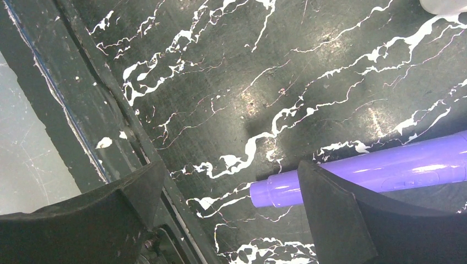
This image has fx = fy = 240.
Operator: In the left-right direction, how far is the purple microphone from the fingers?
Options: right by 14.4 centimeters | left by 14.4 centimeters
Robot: right by 14.4 centimeters
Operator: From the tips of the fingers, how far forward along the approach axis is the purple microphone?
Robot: 1.2 centimeters
